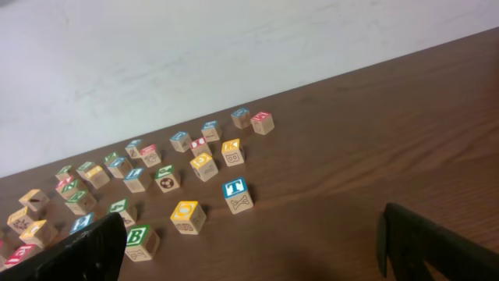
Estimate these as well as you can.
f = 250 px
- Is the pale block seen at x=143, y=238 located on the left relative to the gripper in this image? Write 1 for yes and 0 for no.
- 1
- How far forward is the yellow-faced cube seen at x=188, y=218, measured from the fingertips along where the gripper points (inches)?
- About 6.6 in, forward only.
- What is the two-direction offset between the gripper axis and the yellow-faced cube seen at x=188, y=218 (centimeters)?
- It's 7.3 cm left and 14.4 cm down in the gripper's frame.
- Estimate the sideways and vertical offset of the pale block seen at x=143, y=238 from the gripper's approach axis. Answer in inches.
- To line the gripper up with the pale block seen at x=143, y=238 in its own frame, it should move 5.0 in left and 6.4 in down.
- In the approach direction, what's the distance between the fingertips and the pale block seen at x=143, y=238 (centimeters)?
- About 15.3 cm along the axis.
